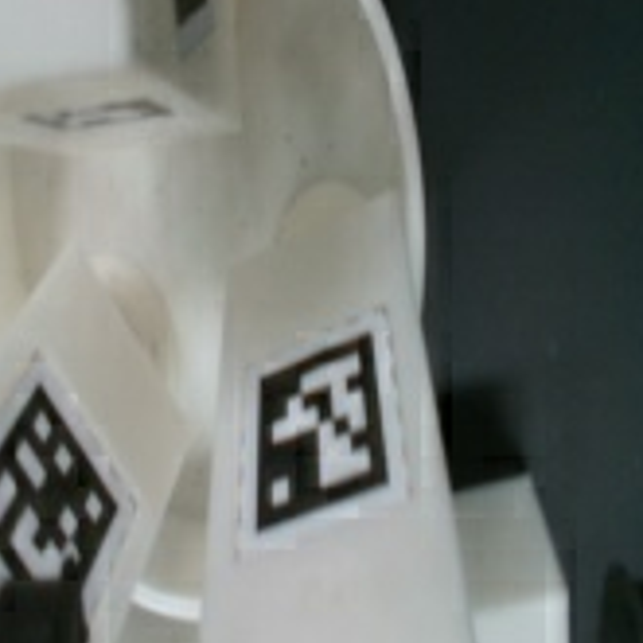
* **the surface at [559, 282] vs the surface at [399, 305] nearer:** the surface at [399, 305]
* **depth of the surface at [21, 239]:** 15.5 cm
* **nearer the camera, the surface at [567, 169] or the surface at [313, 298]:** the surface at [313, 298]
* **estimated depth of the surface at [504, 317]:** 16.4 cm
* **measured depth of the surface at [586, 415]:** 16.9 cm
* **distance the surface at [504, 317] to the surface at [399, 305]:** 6.7 cm
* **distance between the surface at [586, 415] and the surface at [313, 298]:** 9.2 cm
